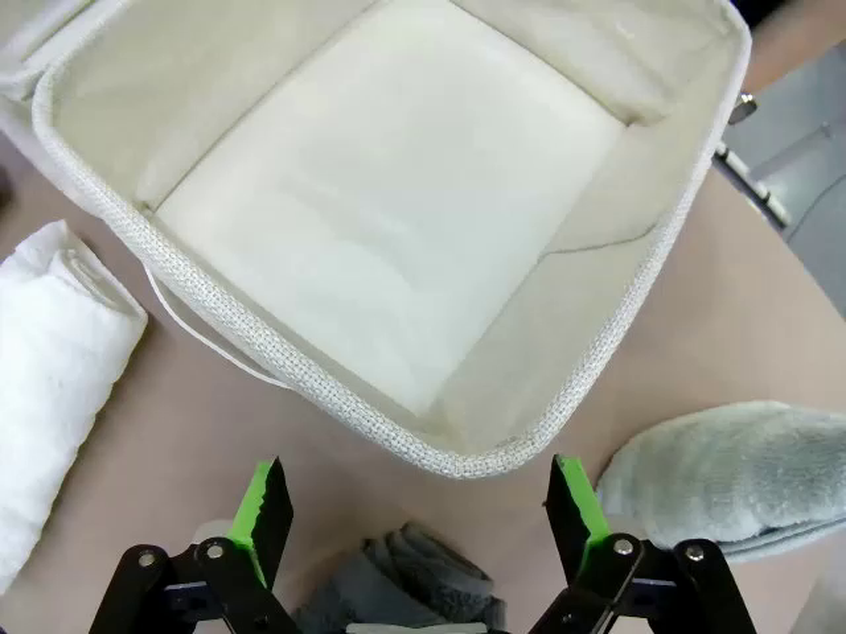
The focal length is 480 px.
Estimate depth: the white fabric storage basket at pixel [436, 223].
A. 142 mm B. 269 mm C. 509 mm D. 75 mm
B

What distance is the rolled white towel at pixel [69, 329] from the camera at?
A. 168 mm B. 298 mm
A

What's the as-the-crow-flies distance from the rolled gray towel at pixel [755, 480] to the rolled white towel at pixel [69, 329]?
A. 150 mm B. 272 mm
B

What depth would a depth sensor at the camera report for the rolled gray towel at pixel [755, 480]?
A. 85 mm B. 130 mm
B

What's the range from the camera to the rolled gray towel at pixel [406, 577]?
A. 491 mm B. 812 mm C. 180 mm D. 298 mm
C

